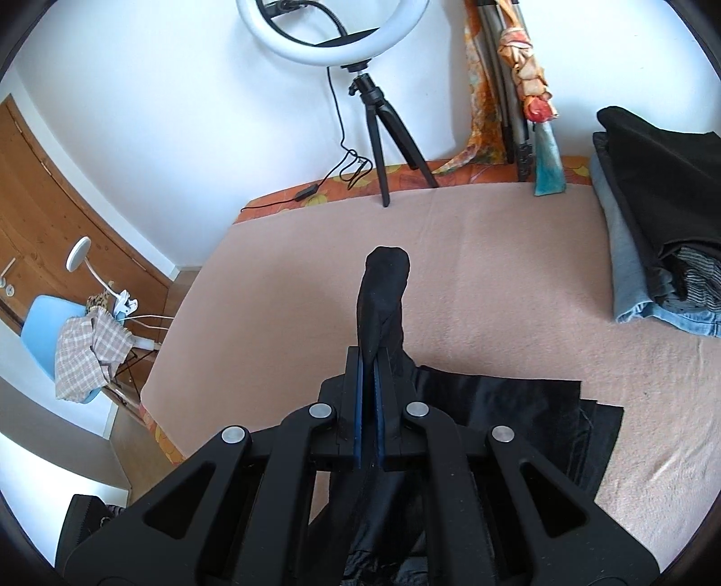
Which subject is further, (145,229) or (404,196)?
(145,229)

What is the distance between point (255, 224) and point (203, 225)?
1.346 ft

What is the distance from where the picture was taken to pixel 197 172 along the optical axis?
61.0 centimetres

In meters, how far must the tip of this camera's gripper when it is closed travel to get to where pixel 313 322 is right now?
0.24

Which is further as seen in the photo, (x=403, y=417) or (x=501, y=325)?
(x=501, y=325)

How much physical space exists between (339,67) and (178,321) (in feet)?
1.99

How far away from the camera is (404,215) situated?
0.40 metres

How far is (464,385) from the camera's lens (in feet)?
0.70

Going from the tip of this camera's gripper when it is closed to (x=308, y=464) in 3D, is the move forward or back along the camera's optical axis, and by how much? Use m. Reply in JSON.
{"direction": "back", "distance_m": 0.069}

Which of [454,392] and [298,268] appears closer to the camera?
[454,392]

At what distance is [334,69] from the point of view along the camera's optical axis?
1.125 ft

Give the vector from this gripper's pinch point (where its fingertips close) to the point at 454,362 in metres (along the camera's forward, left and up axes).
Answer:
(0.126, -0.088, -0.031)

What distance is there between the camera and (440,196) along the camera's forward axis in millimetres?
388

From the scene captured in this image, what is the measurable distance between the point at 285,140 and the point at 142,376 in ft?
3.94

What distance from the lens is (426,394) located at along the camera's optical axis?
0.23m

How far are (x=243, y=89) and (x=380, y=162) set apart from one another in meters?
0.32

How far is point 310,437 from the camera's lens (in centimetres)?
6.8

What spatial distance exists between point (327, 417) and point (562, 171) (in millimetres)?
400

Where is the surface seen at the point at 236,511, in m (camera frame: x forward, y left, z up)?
(0.048, 0.031, -0.054)

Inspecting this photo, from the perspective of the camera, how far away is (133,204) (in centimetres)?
95.3

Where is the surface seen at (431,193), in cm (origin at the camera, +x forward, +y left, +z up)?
(40.1, -10.4, 14.9)

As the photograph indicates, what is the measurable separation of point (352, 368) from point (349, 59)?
1.136 feet

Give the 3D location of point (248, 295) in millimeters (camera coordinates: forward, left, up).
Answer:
(457, 196, -7)

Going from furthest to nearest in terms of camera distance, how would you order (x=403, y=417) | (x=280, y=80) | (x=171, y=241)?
(x=171, y=241) → (x=280, y=80) → (x=403, y=417)

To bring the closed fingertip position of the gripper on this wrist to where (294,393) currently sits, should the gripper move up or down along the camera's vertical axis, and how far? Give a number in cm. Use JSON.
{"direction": "down", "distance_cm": 8.4}

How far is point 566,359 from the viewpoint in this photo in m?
0.21

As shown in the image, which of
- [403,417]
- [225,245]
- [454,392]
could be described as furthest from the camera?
[225,245]
